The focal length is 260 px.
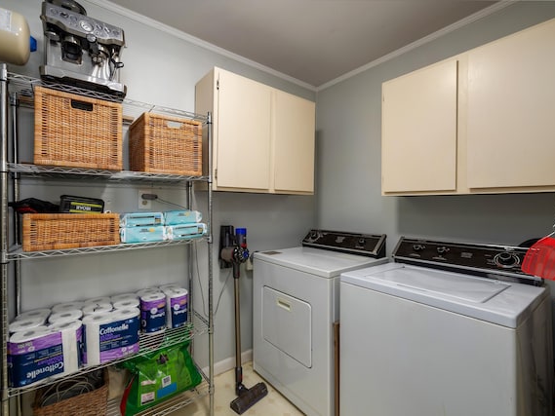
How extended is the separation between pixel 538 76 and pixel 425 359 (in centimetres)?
143

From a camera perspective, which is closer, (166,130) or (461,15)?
(166,130)

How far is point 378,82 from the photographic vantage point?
2301mm

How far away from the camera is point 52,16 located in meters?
1.20

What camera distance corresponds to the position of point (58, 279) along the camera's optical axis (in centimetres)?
148

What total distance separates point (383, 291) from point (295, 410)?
1.12 metres

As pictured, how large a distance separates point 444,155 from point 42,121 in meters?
2.07

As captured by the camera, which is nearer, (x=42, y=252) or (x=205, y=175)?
(x=42, y=252)

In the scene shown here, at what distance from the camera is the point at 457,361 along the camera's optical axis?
3.56 feet

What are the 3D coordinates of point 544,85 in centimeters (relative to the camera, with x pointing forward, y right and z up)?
(127, 126, 58)

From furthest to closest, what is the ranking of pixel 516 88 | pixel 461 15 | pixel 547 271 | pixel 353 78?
pixel 353 78, pixel 461 15, pixel 516 88, pixel 547 271

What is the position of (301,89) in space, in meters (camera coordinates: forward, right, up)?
(2.77, 0.25, 1.25)

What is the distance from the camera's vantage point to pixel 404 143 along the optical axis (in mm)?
1751

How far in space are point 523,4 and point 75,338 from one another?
120 inches

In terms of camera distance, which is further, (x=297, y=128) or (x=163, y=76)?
(x=297, y=128)

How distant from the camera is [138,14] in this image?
5.68 ft

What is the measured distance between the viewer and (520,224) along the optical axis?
160cm

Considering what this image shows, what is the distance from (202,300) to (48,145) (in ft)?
4.61

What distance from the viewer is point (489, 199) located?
171cm

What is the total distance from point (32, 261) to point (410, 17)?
275cm

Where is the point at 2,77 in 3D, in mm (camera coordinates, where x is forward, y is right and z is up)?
(1054, -1128, 536)

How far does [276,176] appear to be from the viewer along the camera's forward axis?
2096mm

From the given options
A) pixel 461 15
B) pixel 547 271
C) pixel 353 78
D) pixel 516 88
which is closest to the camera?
pixel 547 271
